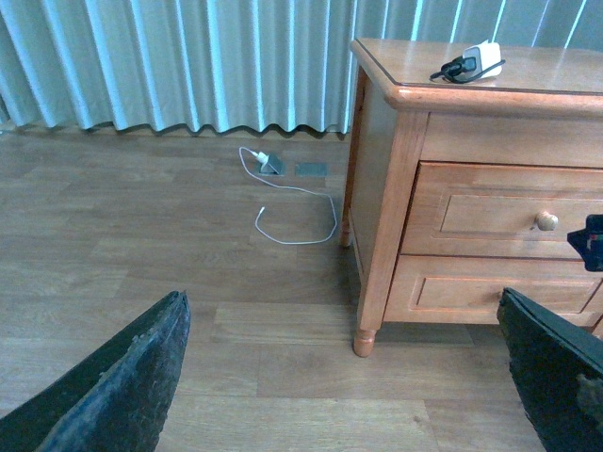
**Question:** The spot at column 167, row 248 and the spot at column 160, row 127: which one is nearer to the camera?
**Answer:** The spot at column 167, row 248, by the look of it.

**Question:** Less than 1 metre from the camera: is that where the curtain at pixel column 187, row 67 is?
**Answer:** no

**Question:** Depth estimate for the spot at column 206, row 167, please.
**Answer:** Close to 1.42 metres.

**Question:** Depth estimate for the spot at column 150, row 43, please.
**Answer:** Maybe 1.49 metres.

**Question:** So how much further back is the spot at column 435, row 29 than the spot at column 507, row 79, then?
**Answer:** Around 1.02 metres deeper.

**Question:** please estimate depth for the spot at column 456, row 62
**Answer:** Around 0.44 metres.

**Question:** dist the spot at column 435, row 29 to the curtain at pixel column 187, row 67?
**Answer:** It's about 1.01 metres.

